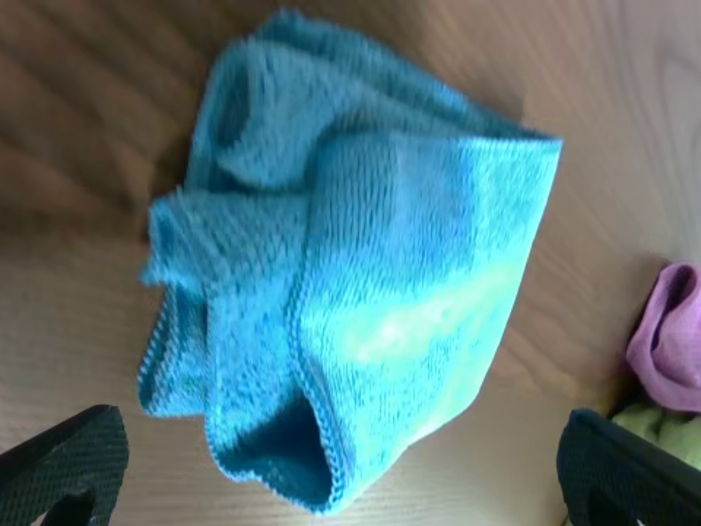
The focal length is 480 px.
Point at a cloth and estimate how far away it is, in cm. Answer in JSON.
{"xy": [342, 234], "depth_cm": 13.0}
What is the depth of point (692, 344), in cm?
52.3
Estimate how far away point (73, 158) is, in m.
0.119
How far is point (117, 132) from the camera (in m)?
0.124
